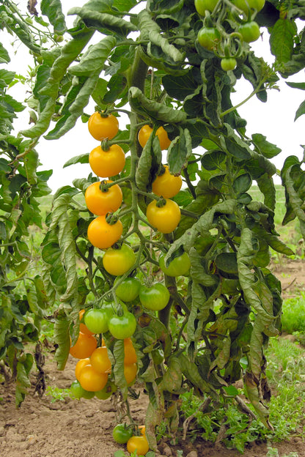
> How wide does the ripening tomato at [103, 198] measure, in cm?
4.1 centimetres
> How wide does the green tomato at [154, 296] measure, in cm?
3.2 centimetres
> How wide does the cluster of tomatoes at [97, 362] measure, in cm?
7.3 centimetres
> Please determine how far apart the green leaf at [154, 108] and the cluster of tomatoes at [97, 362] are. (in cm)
31.4 centimetres
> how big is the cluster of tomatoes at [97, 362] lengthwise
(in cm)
10.9 centimetres
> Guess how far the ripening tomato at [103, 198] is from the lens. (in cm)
74.5 centimetres
